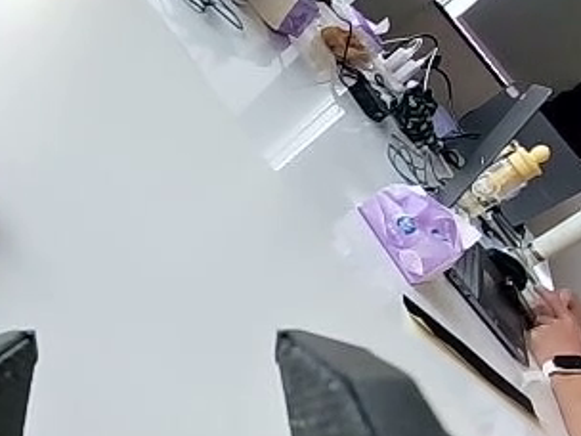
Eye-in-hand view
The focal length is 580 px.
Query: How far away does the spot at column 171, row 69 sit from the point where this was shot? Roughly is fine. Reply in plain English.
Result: The distance between the lens and the spot at column 171, row 69 is 0.56 m.
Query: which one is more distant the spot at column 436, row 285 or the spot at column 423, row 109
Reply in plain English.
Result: For the spot at column 436, row 285 versus the spot at column 423, row 109, the deeper object is the spot at column 423, row 109.
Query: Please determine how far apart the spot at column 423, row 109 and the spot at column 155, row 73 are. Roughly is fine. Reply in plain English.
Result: Going straight from the spot at column 423, row 109 to the spot at column 155, row 73 covers 0.91 m.
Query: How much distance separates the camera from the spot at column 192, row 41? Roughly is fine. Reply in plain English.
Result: Relative to the camera, the spot at column 192, row 41 sits at a depth of 0.66 m.
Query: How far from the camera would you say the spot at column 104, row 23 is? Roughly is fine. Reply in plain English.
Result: The spot at column 104, row 23 has a depth from the camera of 0.51 m.
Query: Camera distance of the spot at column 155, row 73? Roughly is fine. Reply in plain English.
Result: The scene depth at the spot at column 155, row 73 is 0.53 m.
